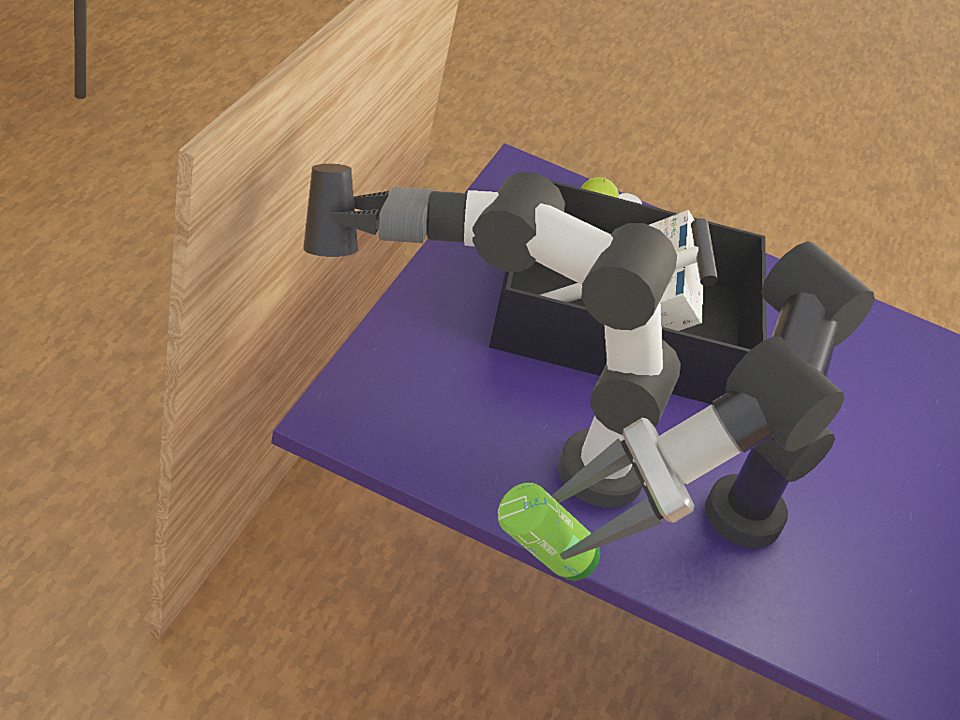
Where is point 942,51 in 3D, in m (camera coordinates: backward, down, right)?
(-4.463, -1.024, 1.534)

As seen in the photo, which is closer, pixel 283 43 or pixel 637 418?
pixel 637 418

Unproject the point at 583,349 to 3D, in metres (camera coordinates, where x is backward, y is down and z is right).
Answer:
(-2.036, -0.016, 0.157)

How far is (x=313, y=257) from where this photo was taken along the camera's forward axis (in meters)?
2.188

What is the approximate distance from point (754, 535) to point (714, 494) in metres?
0.080

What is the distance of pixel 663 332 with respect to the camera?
199.1 centimetres

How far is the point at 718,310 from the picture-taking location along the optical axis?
2.237 m

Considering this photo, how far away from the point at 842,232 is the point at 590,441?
1.960 m

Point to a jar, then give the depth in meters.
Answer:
(546, 530), 1.459 meters

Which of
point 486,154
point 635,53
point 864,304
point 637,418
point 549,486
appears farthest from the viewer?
point 635,53

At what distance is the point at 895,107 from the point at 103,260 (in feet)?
8.122

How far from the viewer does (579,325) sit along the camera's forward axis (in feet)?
6.583

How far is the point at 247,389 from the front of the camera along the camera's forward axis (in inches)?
84.96

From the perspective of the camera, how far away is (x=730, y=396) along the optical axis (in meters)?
1.455

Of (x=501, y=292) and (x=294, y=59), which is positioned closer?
(x=294, y=59)

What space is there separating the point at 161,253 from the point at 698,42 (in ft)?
6.463

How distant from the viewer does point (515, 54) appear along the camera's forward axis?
12.762 ft

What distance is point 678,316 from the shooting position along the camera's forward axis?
2.031 metres
